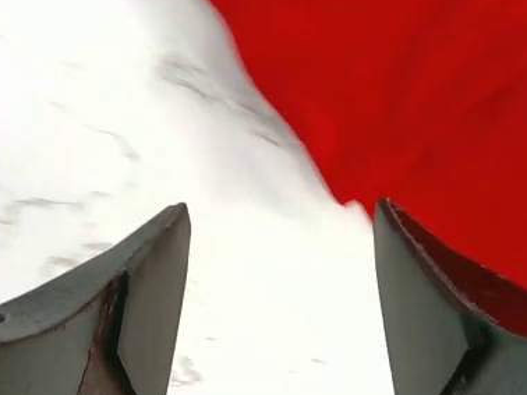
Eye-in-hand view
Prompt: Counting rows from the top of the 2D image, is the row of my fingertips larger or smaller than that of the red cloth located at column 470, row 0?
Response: Larger.

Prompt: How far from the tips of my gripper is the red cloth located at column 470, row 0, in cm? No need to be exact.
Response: About 9 centimetres.

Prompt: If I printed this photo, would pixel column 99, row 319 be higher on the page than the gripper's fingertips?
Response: No.

